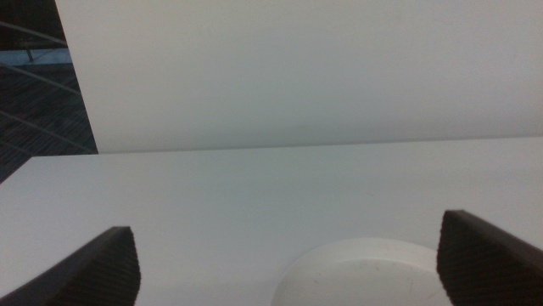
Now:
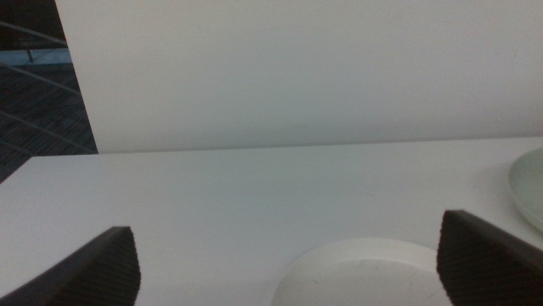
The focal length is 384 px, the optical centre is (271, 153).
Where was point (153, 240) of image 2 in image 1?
[153, 241]
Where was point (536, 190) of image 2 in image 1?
[537, 190]
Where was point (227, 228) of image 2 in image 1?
[227, 228]
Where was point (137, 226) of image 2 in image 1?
[137, 226]
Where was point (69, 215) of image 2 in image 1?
[69, 215]
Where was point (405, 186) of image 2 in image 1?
[406, 186]
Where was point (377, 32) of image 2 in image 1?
[377, 32]
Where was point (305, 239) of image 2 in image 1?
[305, 239]
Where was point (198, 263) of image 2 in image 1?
[197, 263]
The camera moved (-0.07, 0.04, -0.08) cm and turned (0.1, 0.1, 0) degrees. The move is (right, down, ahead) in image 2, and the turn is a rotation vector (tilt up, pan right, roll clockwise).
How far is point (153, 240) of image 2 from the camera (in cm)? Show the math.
In image 1: (153, 241)
Lens distortion: small
Corrected for the turn = (153, 241) rotated by (-0.1, -0.1, 0) degrees = (152, 242)
Shift in y = 242 - 240 = 2 px, too small to triangulate
Depth ~ 40.2 cm
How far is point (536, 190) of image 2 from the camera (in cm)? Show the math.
In image 1: (537, 190)
Lens distortion: small
Corrected for the turn = (537, 190) rotated by (-0.1, -0.1, 0) degrees = (536, 191)
Shift in y = 191 - 190 = 1 px, too small to triangulate
Depth ~ 46.1 cm
